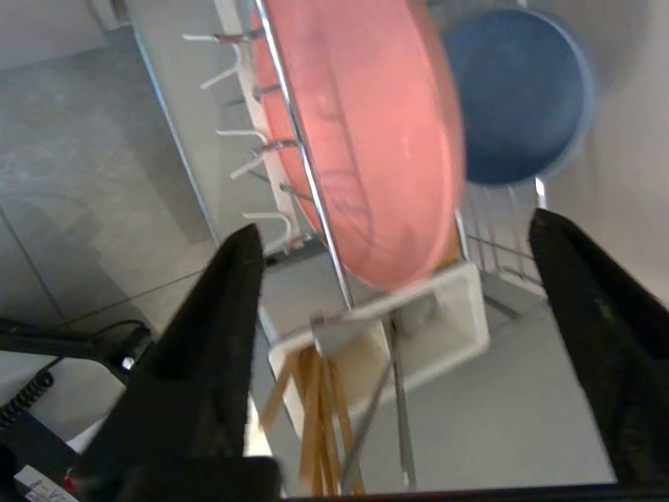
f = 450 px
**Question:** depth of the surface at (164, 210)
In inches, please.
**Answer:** 31.9 in from the camera.

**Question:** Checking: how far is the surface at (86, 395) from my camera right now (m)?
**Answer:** Depth: 0.587 m.

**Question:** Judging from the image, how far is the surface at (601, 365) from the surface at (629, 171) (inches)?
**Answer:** Close to 14.8 in.

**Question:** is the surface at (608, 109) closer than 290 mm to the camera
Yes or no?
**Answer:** no

